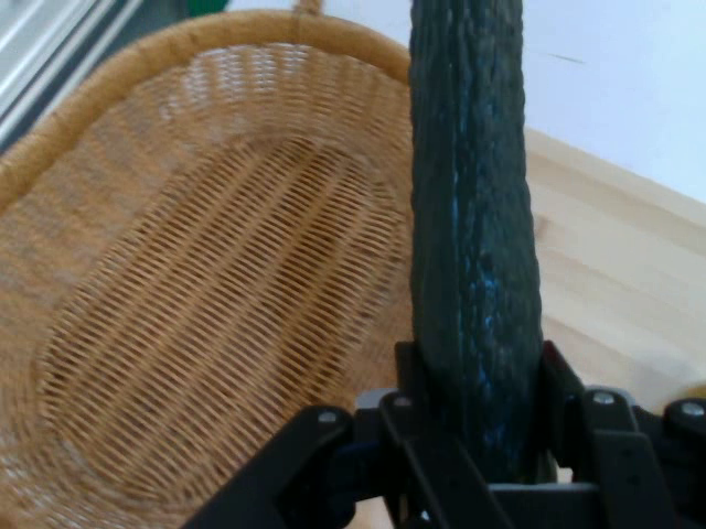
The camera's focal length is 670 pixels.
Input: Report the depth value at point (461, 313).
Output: 0.154 meters.
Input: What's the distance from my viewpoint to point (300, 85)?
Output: 0.481 meters.
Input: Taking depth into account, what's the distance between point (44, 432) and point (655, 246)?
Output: 0.395 meters.
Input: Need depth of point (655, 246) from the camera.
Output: 0.452 meters.
